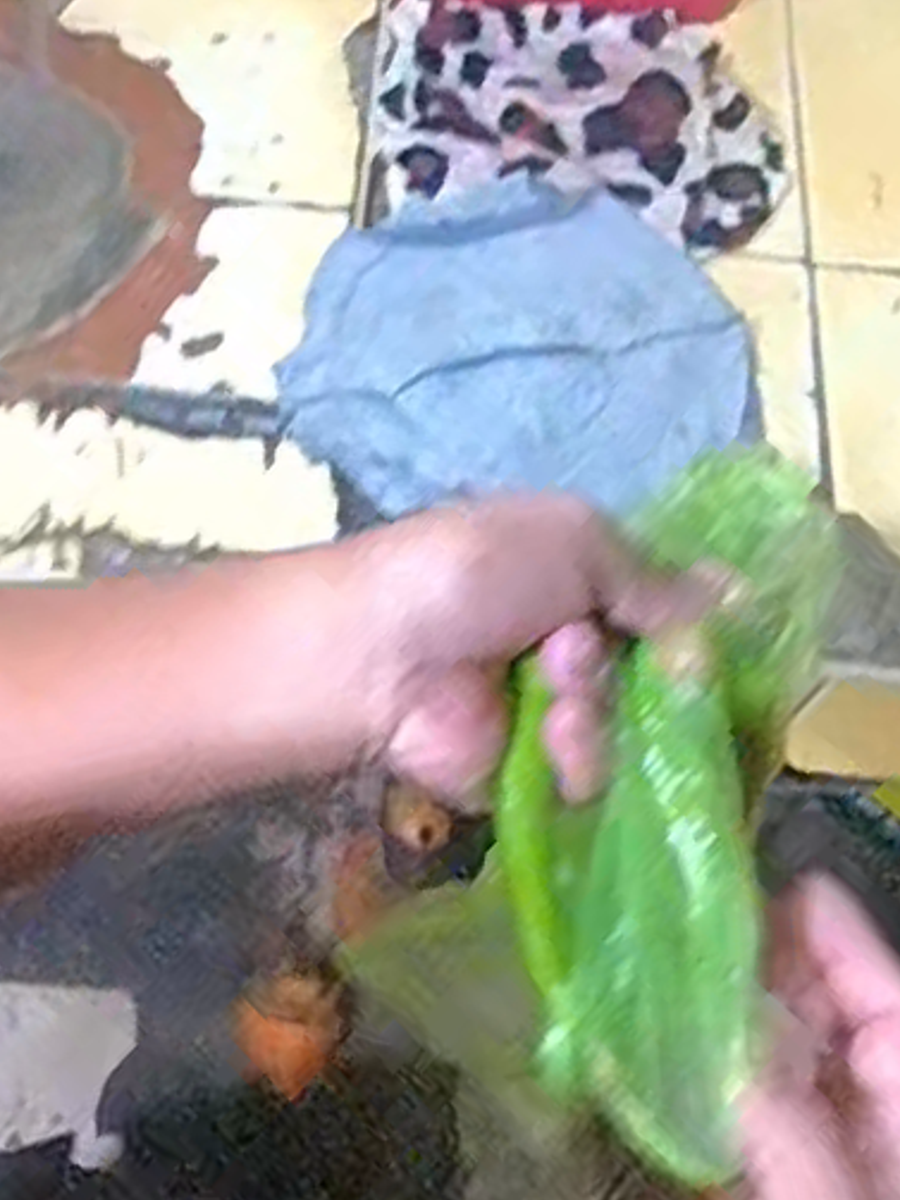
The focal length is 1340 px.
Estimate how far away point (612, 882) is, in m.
0.325
